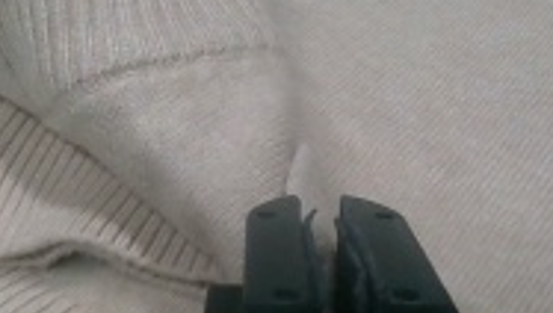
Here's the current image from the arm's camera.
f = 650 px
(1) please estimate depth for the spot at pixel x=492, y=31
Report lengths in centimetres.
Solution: 19.5 centimetres
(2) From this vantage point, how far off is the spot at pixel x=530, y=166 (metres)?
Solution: 0.148 metres
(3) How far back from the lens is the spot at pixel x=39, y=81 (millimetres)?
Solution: 151 millimetres
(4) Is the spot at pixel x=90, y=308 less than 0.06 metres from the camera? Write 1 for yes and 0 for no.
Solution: 0
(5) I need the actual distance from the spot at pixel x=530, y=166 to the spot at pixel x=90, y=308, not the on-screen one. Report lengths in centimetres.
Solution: 10.2 centimetres
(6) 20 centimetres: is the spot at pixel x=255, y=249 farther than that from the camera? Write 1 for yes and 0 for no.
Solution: 0
